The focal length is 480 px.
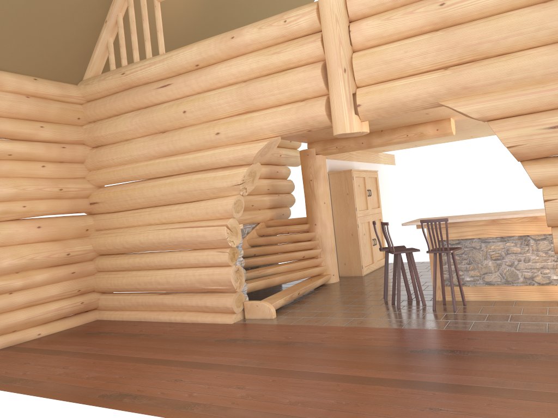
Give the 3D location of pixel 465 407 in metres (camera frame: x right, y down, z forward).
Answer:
(1.45, 1.55, 3.76)

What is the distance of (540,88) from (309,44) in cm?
296

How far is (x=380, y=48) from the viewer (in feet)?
20.3

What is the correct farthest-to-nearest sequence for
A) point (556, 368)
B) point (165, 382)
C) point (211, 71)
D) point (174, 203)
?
point (174, 203), point (211, 71), point (165, 382), point (556, 368)

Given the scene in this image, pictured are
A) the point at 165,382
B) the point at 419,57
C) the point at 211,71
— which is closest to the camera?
the point at 165,382

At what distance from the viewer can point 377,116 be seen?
6.34 metres

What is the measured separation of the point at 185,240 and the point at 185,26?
501 cm

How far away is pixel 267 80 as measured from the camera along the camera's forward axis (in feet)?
22.9

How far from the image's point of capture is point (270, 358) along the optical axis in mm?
5520

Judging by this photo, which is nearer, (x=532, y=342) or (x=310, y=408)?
(x=310, y=408)

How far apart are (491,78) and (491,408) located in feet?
11.9

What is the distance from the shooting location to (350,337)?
603 cm

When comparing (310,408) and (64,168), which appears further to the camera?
(64,168)

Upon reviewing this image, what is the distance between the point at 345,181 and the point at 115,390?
7160 mm

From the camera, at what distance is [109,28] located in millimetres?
8720

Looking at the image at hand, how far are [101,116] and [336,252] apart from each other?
18.9 feet

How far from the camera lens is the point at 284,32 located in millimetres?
6874

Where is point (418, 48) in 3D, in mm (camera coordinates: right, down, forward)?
(1705, -1958, 5895)

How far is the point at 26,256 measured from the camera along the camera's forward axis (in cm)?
782

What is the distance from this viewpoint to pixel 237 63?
7.30m

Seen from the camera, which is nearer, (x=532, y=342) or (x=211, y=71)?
(x=532, y=342)

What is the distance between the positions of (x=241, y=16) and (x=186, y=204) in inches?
219

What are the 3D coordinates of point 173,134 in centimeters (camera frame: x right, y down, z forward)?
(-173, -123, 794)
